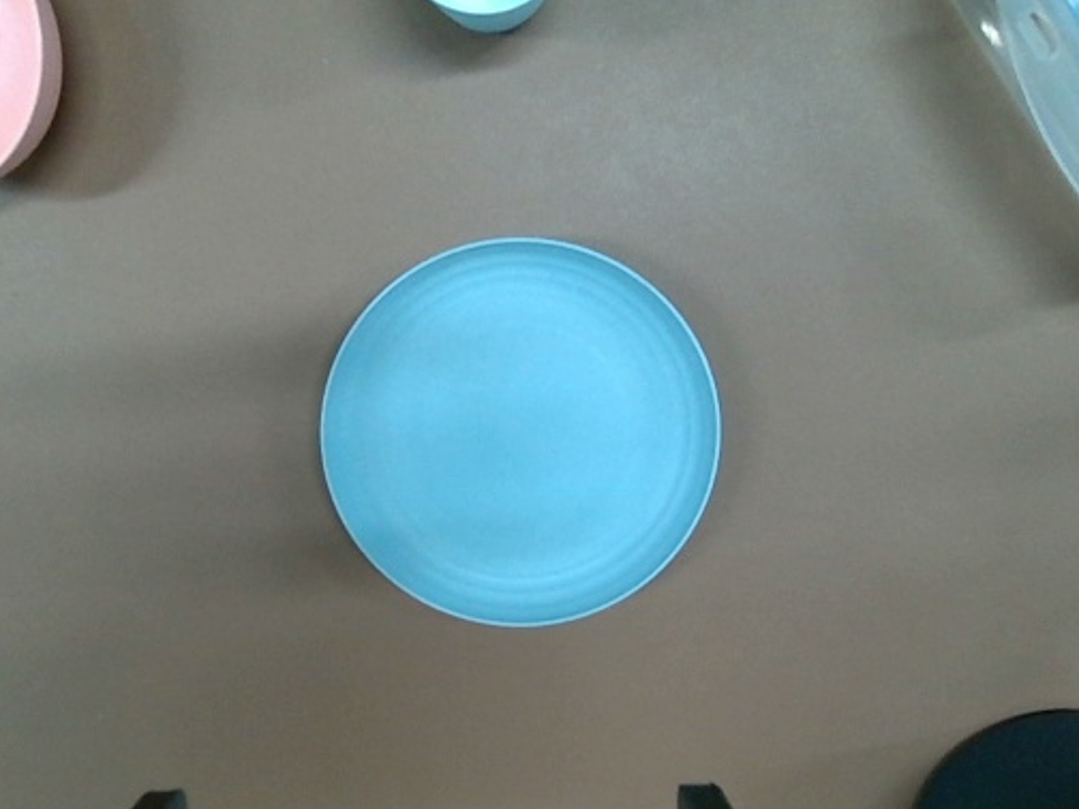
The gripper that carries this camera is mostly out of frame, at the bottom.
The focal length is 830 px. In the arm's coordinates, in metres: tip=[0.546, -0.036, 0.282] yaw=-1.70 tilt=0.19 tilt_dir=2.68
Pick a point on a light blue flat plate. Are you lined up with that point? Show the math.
Light blue flat plate: pixel (521, 431)
Spot straight below the gripper: (499, 449)
Gap right in the picture: about 0.012 m
Gap up in the picture: about 0.010 m
Picture right, in the arm's axes = (cos(yaw), sin(yaw)) = (cos(-1.70), sin(-1.70)) = (-0.129, -0.992)
Picture up, in the arm's axes = (-sin(yaw), cos(yaw)) = (0.992, -0.129)
Move = gap right * picture right + gap up * picture up = 0.012 * (-0.129, -0.992) + 0.010 * (0.992, -0.129) = (0.008, -0.013) m
Goal = tip + move = (0.546, -0.036) + (0.008, -0.013) = (0.554, -0.049) m
Length of the move = sqrt(0.008^2 + (-0.013)^2) = 0.015 m
Lined up (within 0.02 m)? 0.015 < 0.02, so yes
